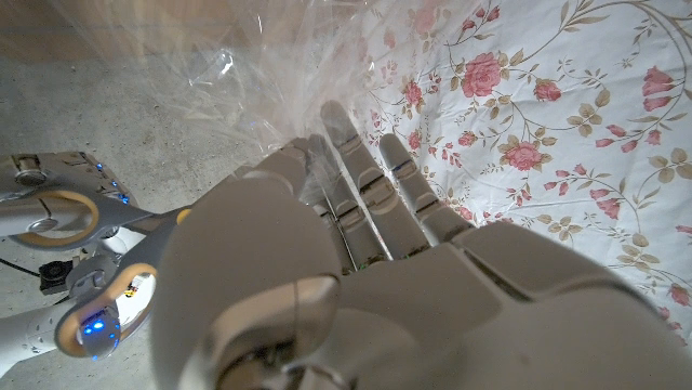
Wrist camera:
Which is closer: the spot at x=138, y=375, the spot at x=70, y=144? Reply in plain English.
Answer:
Closer: the spot at x=70, y=144
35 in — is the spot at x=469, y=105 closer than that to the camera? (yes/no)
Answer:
Yes
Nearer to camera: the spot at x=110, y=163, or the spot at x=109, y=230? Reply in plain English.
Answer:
the spot at x=109, y=230
